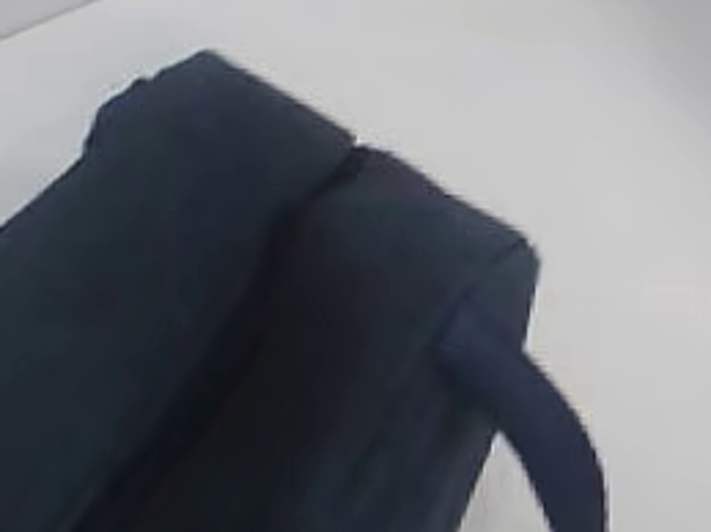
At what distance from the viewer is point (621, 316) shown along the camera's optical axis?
519 mm

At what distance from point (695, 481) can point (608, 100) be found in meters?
0.18

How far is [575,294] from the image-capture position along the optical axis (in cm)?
52.2

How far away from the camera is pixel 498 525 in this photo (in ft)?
1.50

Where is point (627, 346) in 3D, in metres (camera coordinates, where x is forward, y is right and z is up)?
(0.511, 0.101, -0.031)

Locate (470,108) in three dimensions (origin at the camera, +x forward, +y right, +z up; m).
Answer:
(0.576, 0.048, 0.065)

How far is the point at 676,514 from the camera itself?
0.47m

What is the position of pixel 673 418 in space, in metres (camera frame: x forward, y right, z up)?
(0.494, 0.115, -0.055)

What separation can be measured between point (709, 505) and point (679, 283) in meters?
0.10

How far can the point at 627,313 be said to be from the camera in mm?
520

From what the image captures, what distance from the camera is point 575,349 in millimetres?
506

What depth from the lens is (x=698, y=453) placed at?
486 millimetres

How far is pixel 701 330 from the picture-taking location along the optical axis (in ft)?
1.71

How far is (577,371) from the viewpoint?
19.68 inches
